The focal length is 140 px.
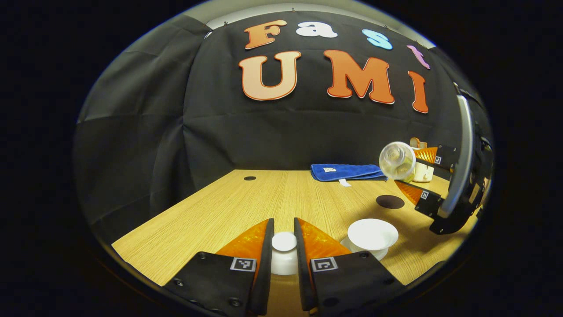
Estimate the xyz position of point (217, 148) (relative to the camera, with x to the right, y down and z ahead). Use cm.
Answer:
(-33.7, -8.0, 69.3)

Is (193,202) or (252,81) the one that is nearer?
(193,202)

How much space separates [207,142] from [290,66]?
0.612m

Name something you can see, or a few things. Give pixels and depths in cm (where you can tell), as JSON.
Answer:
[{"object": "folded blue towel", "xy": [345, 171], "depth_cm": 57.7}, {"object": "open white teacup", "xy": [372, 234]}, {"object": "wooden table", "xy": [211, 211], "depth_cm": 32.2}, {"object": "white teacup lid", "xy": [283, 253], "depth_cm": 8.8}, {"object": "dark round coaster", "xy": [390, 201], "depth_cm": 31.9}, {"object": "water bottle", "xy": [397, 160]}]

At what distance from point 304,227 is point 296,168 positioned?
608 millimetres

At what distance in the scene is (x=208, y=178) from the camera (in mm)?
732

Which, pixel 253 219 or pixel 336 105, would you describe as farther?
pixel 336 105

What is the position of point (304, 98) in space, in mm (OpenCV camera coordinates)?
(109, -333, 596)

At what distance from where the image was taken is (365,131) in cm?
58.6

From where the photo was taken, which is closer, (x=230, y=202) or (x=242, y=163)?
(x=230, y=202)

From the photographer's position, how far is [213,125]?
644mm

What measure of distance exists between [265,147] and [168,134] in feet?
1.639

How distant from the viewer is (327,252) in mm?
77

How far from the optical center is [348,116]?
0.584m

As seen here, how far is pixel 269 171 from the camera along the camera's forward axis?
0.720 metres

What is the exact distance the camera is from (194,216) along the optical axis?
283 mm

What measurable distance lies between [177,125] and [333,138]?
2.549 ft

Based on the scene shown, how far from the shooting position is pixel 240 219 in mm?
304
